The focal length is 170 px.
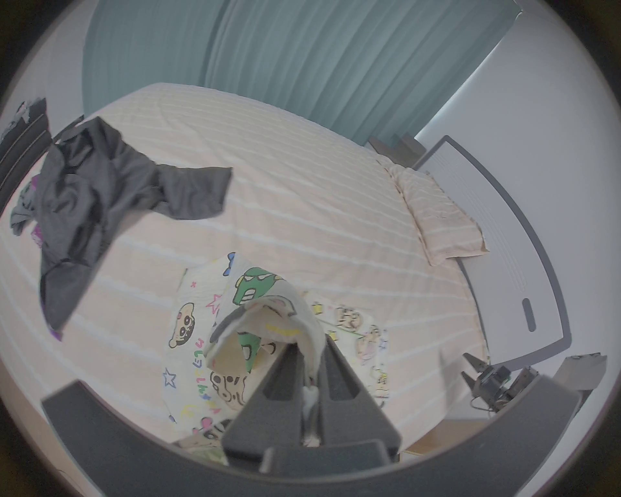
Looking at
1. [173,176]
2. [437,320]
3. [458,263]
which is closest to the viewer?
[173,176]

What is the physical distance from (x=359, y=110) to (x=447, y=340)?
155.5 centimetres

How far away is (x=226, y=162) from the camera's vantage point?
1.266 feet

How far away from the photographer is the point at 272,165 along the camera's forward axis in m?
0.465

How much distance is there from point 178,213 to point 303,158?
464 mm

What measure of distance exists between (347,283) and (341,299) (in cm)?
4.1

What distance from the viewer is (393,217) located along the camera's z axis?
2.049ft

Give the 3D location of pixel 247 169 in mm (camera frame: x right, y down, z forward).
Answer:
(-166, -208, 405)

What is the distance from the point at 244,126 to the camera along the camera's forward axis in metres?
0.541

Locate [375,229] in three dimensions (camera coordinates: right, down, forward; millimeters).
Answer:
(209, -59, 517)

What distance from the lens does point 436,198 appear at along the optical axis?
78.4cm

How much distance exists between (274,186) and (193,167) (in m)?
0.209

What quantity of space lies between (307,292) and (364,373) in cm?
18.6

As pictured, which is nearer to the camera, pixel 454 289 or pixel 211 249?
pixel 211 249

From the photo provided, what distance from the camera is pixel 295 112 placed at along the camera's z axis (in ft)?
3.544

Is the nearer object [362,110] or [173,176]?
[173,176]

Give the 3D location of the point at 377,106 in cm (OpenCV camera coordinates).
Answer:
(54.8, -115.4, 104.9)

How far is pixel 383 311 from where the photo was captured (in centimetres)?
35.9

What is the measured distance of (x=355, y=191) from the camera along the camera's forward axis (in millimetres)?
597

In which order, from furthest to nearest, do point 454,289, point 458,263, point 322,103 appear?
point 322,103 > point 458,263 > point 454,289

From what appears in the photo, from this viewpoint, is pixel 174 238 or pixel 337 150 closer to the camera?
pixel 174 238

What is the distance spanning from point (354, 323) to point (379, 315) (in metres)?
0.092

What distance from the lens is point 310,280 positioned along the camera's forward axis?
320 mm
